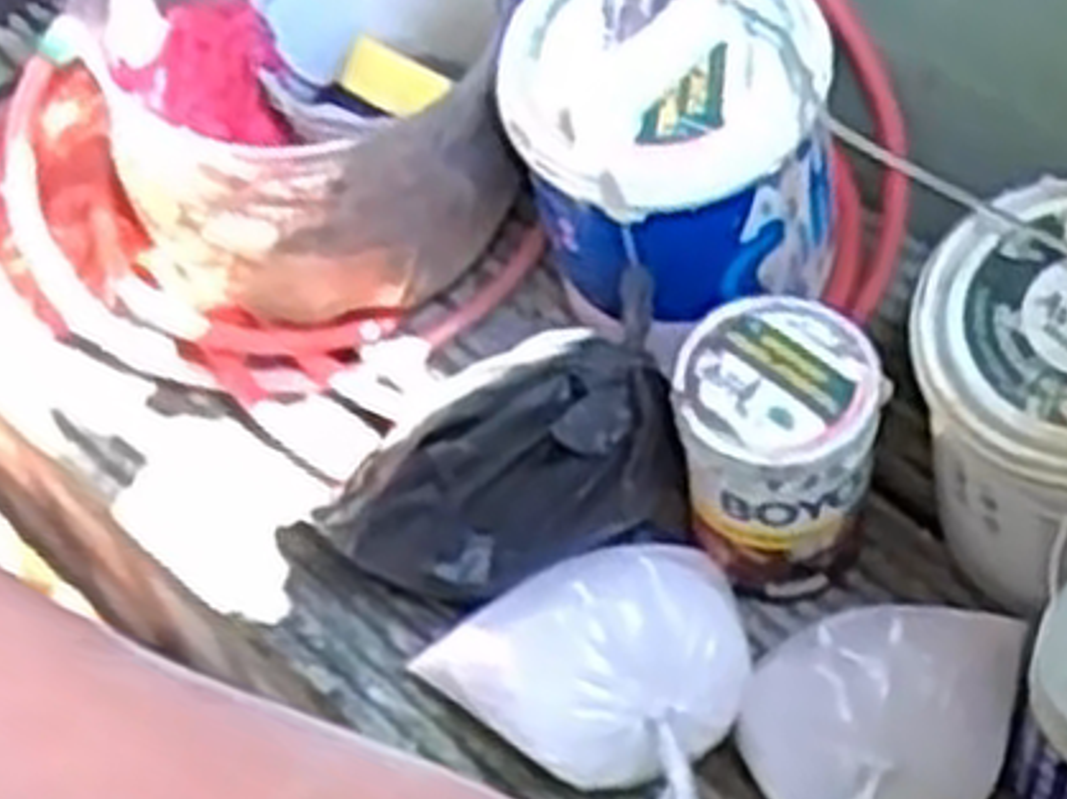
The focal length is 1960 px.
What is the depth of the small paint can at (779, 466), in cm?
107.6
